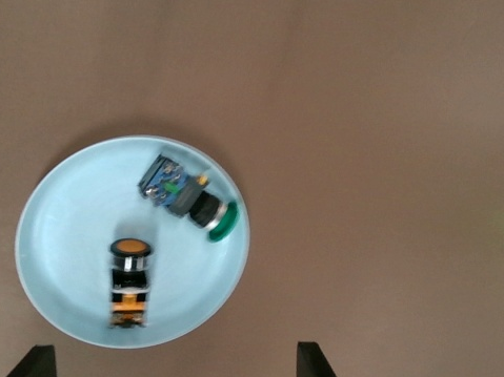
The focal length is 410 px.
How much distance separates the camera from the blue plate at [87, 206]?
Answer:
326 millimetres.
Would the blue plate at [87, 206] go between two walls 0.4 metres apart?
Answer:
Yes.
